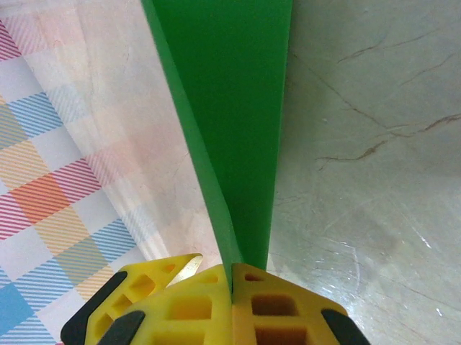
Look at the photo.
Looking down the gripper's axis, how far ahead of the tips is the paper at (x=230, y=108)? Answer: approx. 37 millimeters
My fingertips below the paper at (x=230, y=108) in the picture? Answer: yes
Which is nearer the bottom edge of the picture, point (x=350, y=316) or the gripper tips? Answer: point (x=350, y=316)
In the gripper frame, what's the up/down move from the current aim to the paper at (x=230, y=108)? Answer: up 48 millimeters
